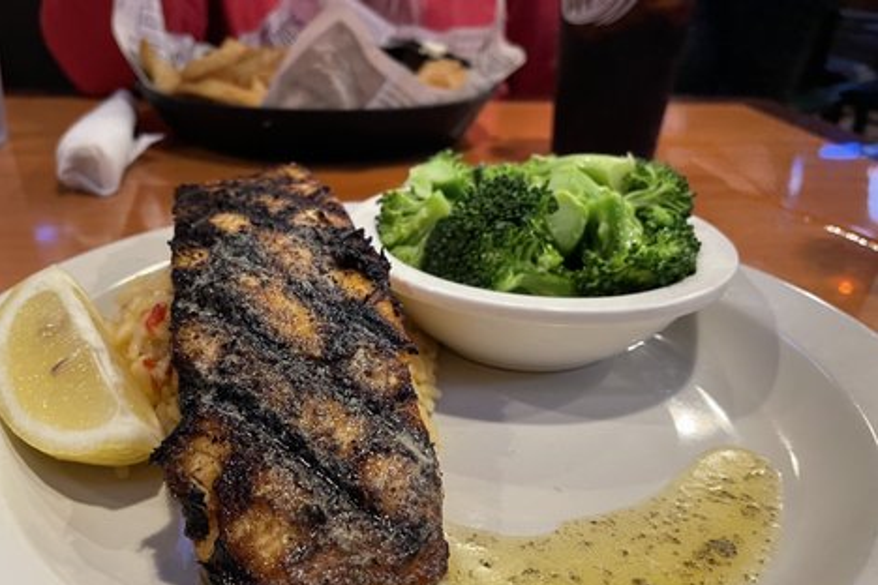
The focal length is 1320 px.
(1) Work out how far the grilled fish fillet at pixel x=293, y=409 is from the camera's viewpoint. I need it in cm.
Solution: 36.9 cm
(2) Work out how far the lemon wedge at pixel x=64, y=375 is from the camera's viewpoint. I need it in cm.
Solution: 39.8 cm
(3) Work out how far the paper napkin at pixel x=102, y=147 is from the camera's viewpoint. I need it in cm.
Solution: 60.9 cm
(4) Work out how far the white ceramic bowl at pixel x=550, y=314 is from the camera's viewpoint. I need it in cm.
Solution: 42.5 cm
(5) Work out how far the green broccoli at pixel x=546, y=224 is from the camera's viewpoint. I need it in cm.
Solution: 45.5 cm
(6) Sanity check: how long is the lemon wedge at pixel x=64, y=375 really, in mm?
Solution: 62 mm
